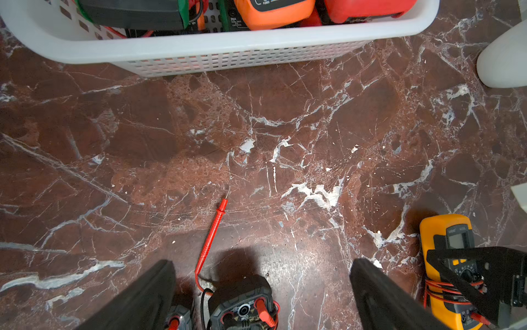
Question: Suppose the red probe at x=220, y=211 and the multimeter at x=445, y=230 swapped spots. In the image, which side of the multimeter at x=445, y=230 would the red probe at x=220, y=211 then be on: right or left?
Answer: right

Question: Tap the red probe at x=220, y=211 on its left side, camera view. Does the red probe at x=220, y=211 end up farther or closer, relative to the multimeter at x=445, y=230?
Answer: closer

